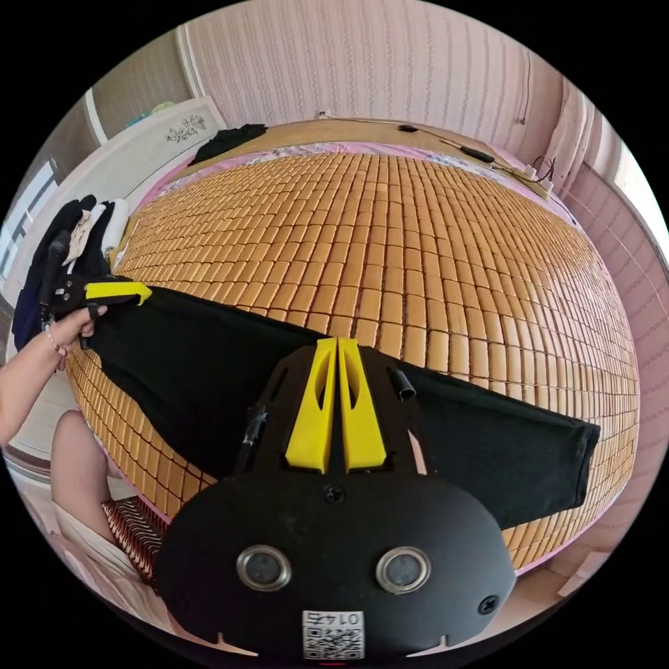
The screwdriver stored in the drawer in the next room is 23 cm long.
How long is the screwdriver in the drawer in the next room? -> 23 cm
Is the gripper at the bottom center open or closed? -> It is closed.
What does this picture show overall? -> A fisheye view from a gripper with yellow jaws shows a black garment spread on a bed covered with a tan tiled mat, while a person at the left holds another yellow-jawed gripper.
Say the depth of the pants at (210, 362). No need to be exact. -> About 0.20 m.
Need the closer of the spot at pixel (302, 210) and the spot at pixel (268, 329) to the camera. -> The spot at pixel (268, 329).
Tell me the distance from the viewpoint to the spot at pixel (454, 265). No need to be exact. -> About 0.23 m.
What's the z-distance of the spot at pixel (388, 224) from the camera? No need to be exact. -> About 0.27 m.
